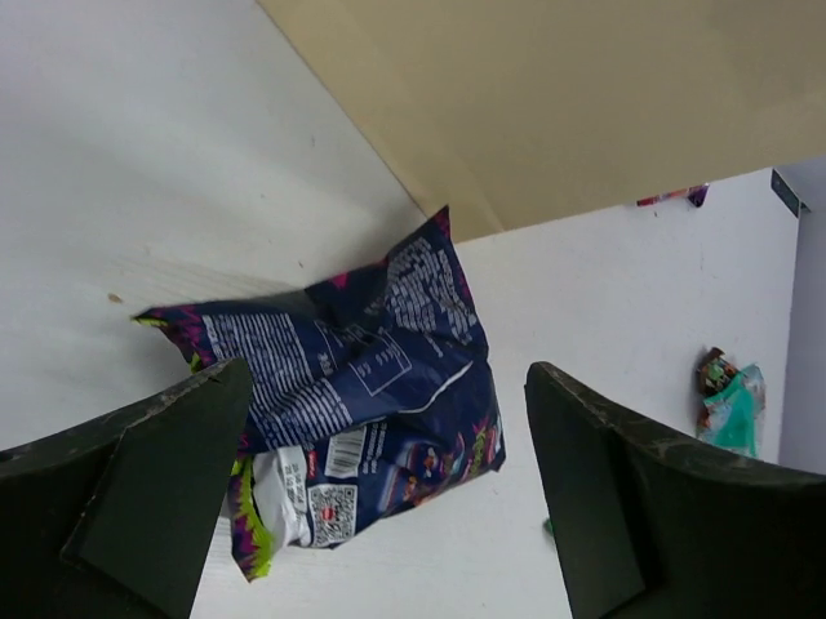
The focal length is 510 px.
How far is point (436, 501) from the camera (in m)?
0.372
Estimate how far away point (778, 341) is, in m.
0.732
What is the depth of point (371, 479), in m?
0.282
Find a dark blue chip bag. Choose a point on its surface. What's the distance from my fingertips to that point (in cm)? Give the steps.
Where the fingertips would meet: at (385, 371), depth: about 14.9 cm
Dark blue chip bag: at (374, 412), depth: about 24.2 cm
Forward = object depth - fingertip depth = 24.2 - 14.9 = 9.3 cm
Right of the fingertips: about -0.8 cm
Down from the fingertips: about 3.0 cm
Straight-line distance = sqrt(forward^2 + right^2 + down^2) = sqrt(9.3^2 + (-0.8)^2 + 3.0^2) = 9.8 cm
